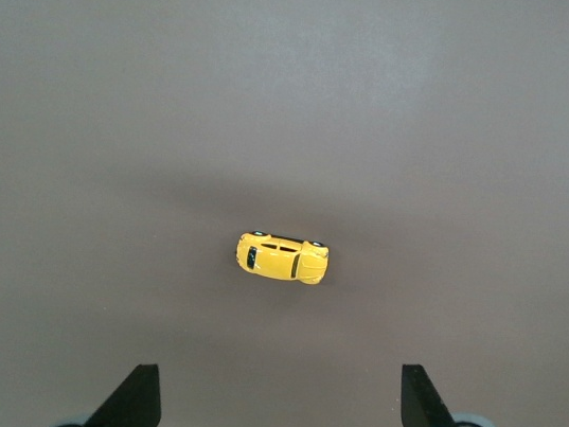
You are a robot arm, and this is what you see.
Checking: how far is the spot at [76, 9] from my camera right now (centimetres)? 44.0
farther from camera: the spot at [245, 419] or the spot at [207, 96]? spot at [245, 419]
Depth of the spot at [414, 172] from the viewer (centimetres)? 46.0
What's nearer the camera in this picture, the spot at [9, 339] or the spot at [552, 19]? spot at [552, 19]
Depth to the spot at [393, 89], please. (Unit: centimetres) 44.0
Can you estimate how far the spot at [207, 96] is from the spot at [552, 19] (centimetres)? 37.5
